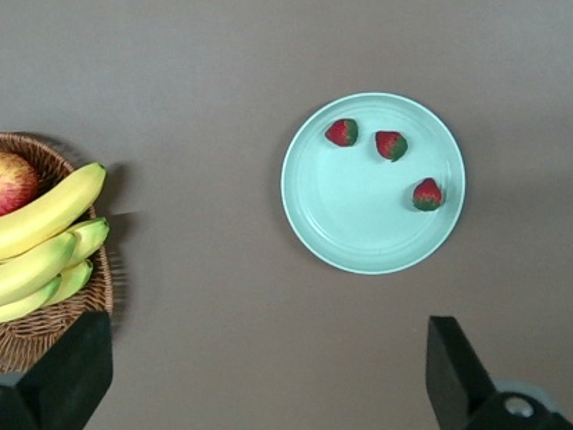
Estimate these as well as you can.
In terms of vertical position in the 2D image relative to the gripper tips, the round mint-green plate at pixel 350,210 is further up.
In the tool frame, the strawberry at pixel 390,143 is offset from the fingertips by 102mm to the right, 26mm up and 414mm forward.
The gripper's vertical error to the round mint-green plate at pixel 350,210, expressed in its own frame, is 51mm down.
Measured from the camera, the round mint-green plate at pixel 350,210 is 602mm away.
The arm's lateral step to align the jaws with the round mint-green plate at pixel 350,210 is 61mm to the right.
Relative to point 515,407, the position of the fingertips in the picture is higher.
